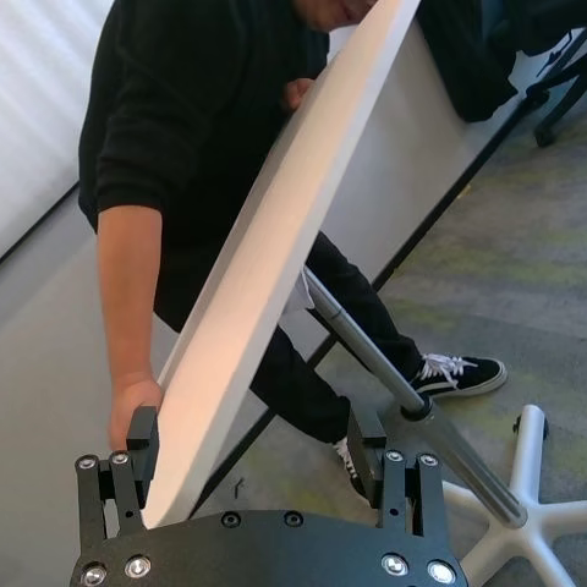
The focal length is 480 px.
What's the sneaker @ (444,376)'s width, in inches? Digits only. 3.9
